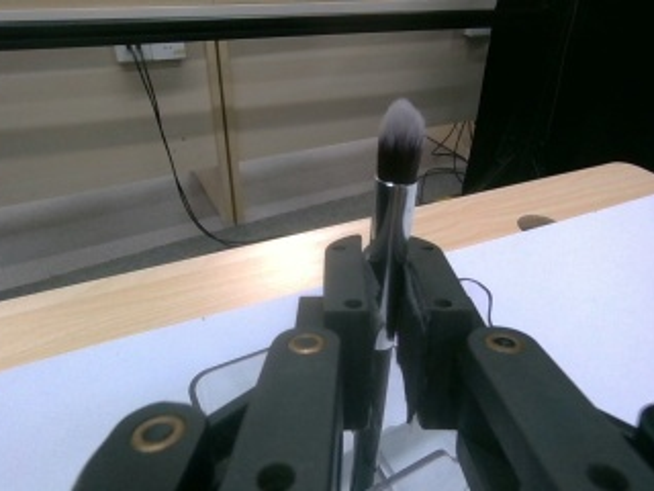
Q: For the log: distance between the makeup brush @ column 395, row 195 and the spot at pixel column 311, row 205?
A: 1654 mm
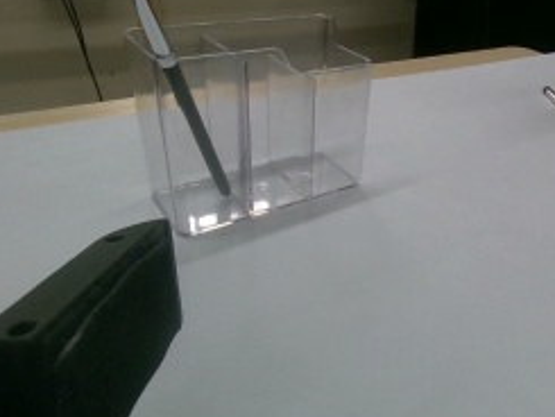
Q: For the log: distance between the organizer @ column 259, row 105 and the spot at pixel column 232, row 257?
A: 83 mm
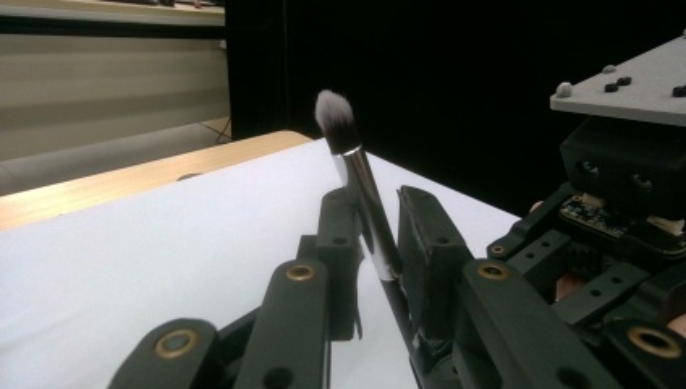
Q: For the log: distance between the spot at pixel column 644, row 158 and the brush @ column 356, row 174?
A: 108 mm
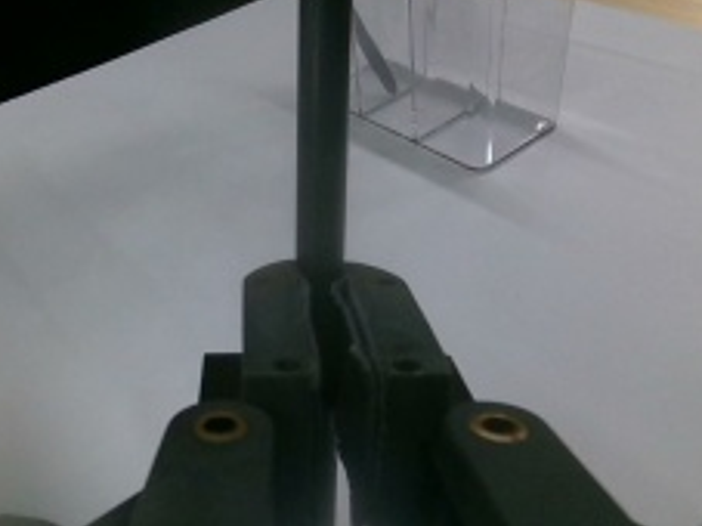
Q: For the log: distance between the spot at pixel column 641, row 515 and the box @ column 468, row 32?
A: 189 mm
